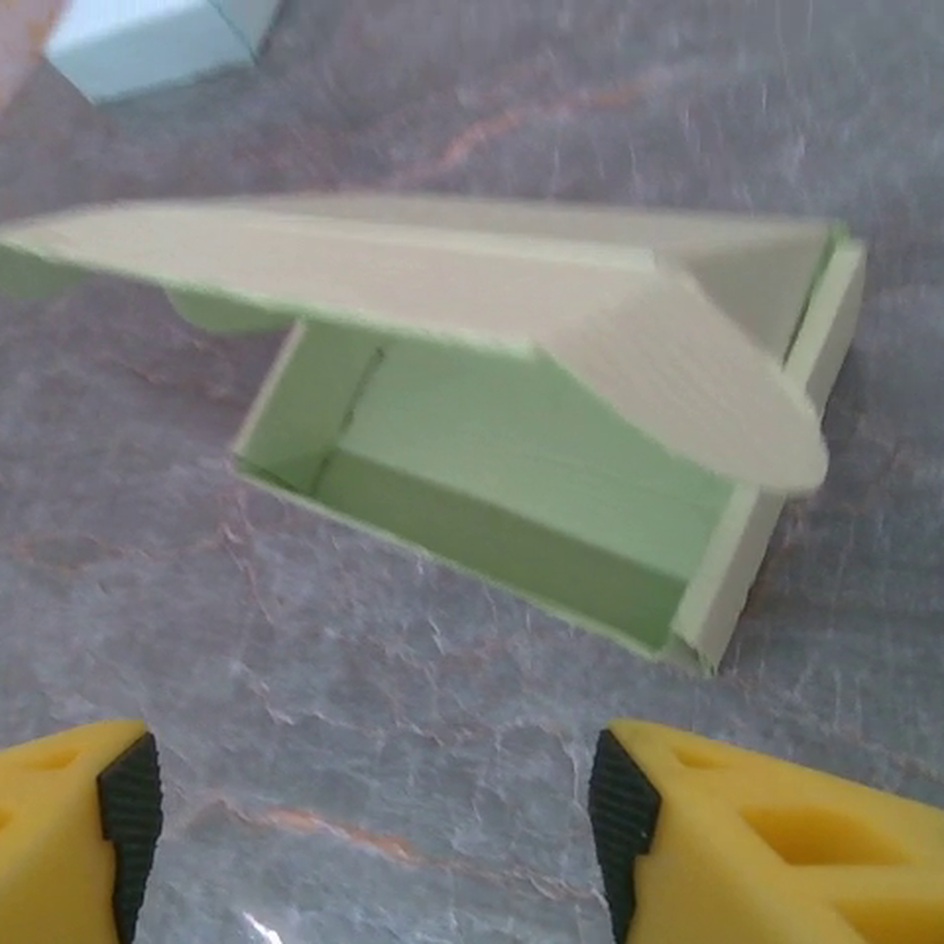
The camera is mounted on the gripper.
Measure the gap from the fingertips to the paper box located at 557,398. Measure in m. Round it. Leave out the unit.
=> 0.17
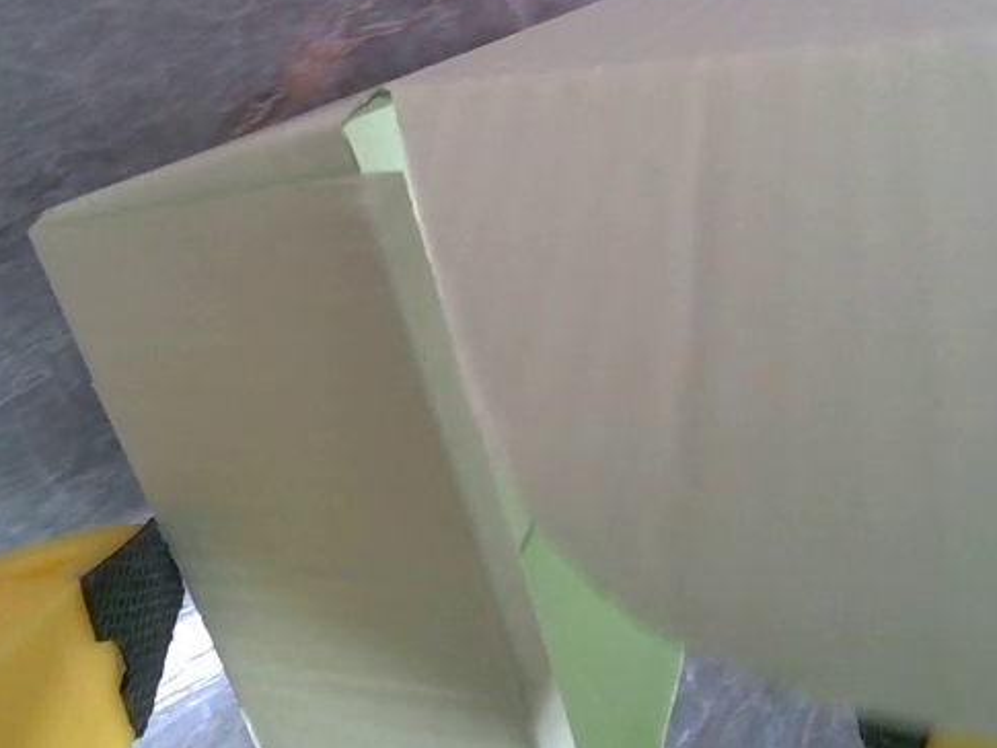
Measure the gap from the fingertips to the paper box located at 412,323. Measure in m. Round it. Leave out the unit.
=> 0.04
